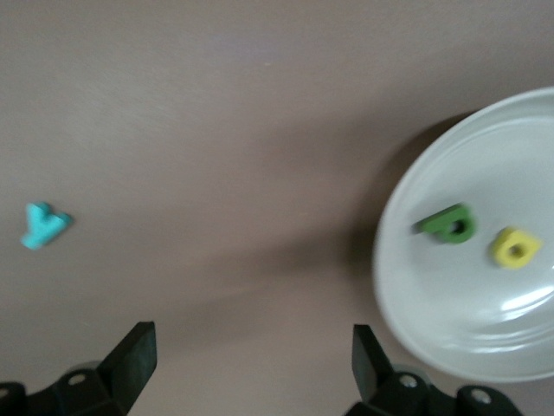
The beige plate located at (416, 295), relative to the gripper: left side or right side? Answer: right
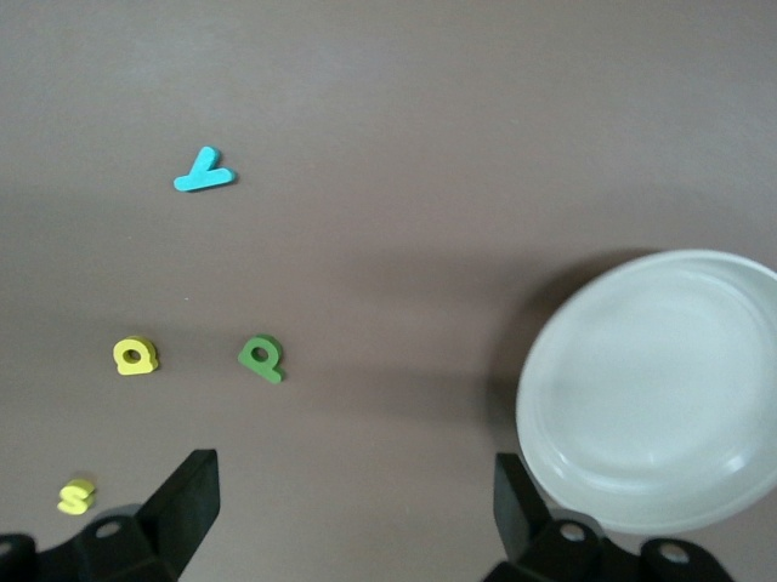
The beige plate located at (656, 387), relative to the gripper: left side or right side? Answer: right
